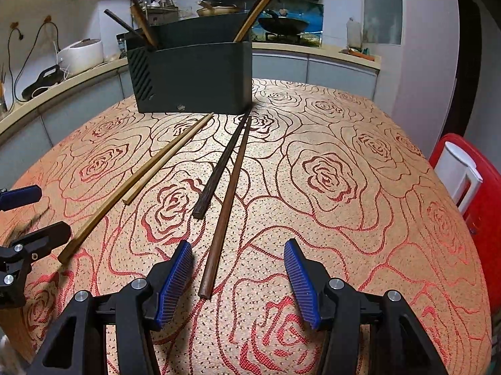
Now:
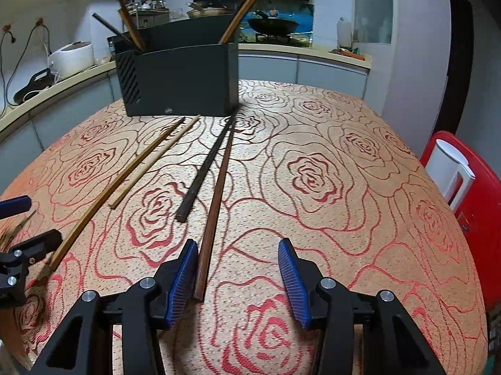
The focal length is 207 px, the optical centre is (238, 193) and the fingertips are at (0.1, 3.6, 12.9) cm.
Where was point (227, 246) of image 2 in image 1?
[245, 244]
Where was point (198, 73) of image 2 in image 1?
[211, 71]
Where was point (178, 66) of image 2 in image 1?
[192, 63]
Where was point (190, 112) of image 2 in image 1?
[203, 110]
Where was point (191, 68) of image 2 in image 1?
[205, 65]
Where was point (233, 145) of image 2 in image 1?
[248, 143]
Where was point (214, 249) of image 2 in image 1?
[232, 246]
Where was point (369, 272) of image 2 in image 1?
[382, 270]
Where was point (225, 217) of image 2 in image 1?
[243, 214]
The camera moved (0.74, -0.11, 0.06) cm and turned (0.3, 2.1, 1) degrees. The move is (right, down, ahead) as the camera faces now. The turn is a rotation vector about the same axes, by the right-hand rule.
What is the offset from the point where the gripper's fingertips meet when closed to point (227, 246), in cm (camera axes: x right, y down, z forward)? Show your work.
Same point in image 1: (245, 244)
Lens distortion: small
With the camera's turn undone = (245, 244) rotated by (-0.3, -2.1, -1) degrees = (238, 245)
Shift in x = 238 - 227 = 11 px
Pixels from centre = 238 - 238 = 0 px
Depth = (focal length * move right - pixels from centre * move ahead) / shift = (207 * 0.74 - 0 * 0.06) / 11 = (153.18 - 0) / 11 = 153.18 / 11 = 13.9 cm
Right of the camera = (x - centre x) * depth / focal length = (227 - 238) * 13.9 / 207 = -0.7 cm
Down from the camera = (y - centre y) * depth / focal length = (246 - 193) * 13.9 / 207 = 3.6 cm
Offset = (right, down, depth) - fingertips = (-0.7, 3.6, 13.9) - (0.1, 3.6, 12.9) = (-0.8, 0.0, 1.0) cm
Between the fingers? maybe
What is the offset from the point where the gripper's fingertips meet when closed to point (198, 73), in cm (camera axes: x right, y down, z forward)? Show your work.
Same point in image 1: (211, 71)
Lens distortion: too large to triangulate
Depth by eye ~ 25.6 cm
Right of the camera ~ -5.7 cm
Down from the camera ~ -17.3 cm
Offset = (right, down, depth) - fingertips = (-5.7, -17.3, 25.6) - (0.1, 3.6, 12.9) = (-5.8, -20.9, 12.7) cm
Between the fingers? no
